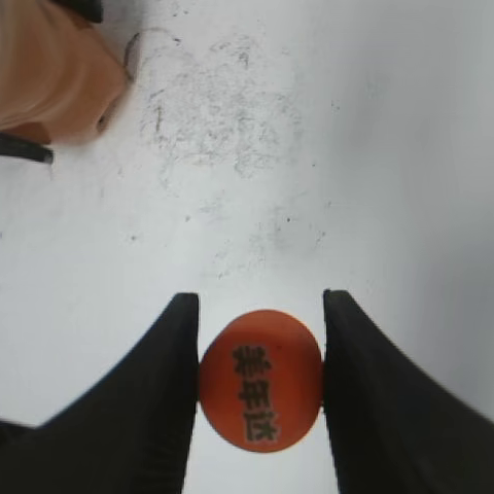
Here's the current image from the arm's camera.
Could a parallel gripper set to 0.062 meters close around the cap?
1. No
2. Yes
2.
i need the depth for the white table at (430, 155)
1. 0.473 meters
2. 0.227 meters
2.
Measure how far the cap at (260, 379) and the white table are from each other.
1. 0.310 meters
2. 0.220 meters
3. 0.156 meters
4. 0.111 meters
3.
